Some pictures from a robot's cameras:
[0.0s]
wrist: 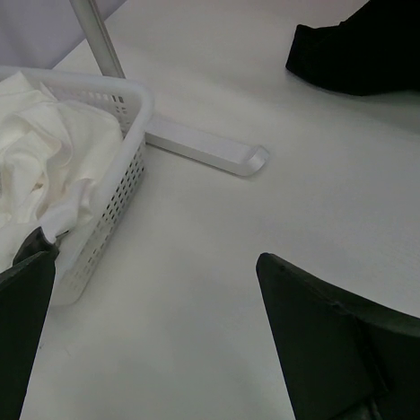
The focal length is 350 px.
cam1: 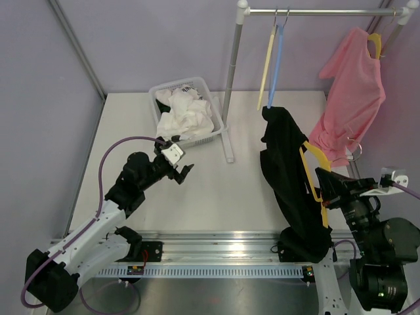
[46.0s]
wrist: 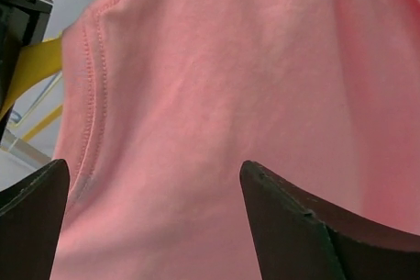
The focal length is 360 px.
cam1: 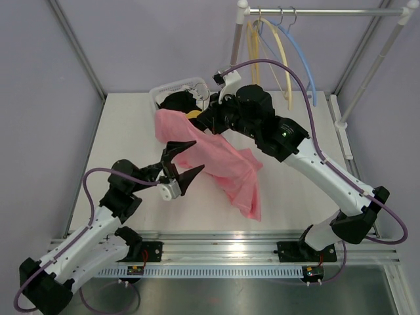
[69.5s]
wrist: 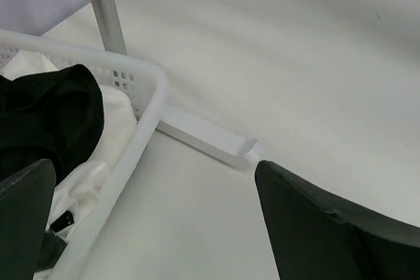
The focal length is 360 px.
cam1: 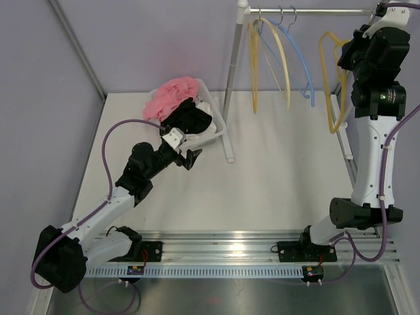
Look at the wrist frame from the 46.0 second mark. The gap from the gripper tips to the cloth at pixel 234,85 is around 0.068 m.
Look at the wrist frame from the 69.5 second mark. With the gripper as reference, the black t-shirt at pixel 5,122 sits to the left.
